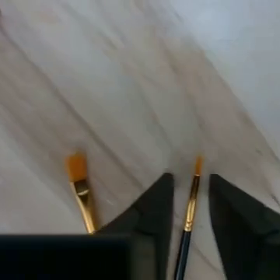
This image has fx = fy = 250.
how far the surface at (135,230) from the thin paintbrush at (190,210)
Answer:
I'd say 0.041 m.
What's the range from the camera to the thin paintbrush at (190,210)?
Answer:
0.096 m.
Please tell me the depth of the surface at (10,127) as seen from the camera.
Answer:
The surface at (10,127) sits about 0.094 m away.
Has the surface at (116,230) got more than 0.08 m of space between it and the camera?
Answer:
No.
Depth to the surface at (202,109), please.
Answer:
Close to 0.085 m.
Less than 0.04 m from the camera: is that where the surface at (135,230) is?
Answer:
No.
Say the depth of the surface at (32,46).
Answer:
Around 0.084 m.
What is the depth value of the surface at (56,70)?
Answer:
0.086 m from the camera.
